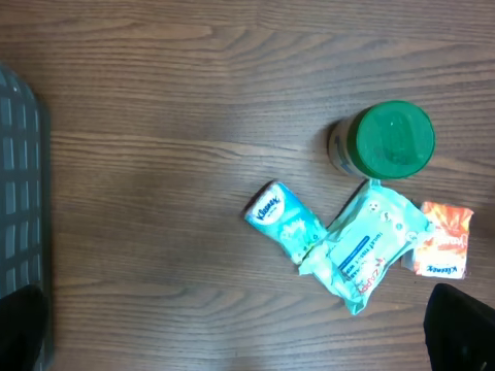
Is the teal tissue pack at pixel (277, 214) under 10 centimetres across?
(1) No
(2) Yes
2

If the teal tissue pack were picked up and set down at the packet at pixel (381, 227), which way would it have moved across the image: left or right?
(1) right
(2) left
1

